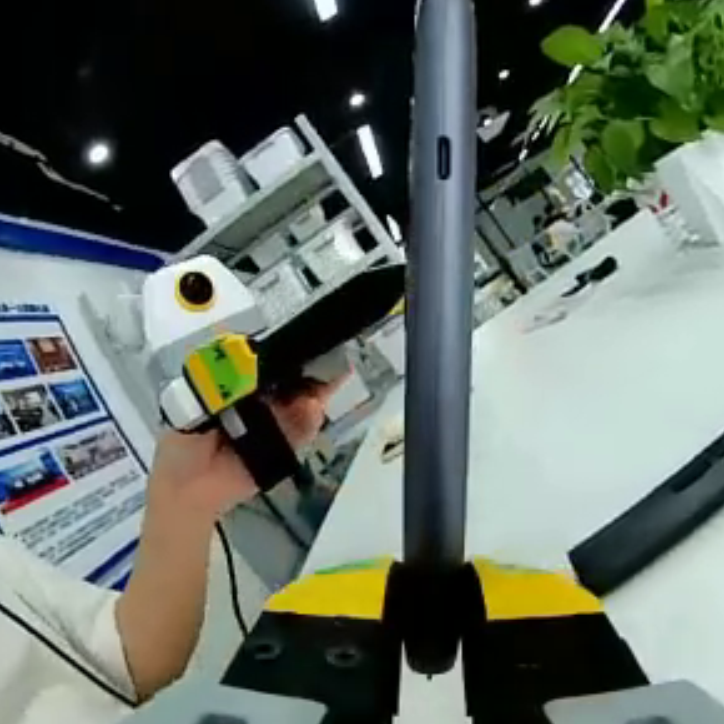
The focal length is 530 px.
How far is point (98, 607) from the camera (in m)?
0.35
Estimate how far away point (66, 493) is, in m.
1.56
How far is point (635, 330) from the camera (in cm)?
52.4
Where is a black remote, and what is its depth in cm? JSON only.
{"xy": [710, 478], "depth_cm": 19.5}
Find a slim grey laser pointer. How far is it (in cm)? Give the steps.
Location: (440, 265)
Endpoints: (407, 328), (470, 330)
Size in the image = √((470 − 407)² + (330 − 328)²) = 63 px
Real size ≈ 1.2 cm
Distance from the camera = focal length × real size ÷ size in the image = 530 × 1.2 ÷ 63 = 10.1 cm
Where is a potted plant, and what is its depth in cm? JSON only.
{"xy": [687, 91], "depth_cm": 44.3}
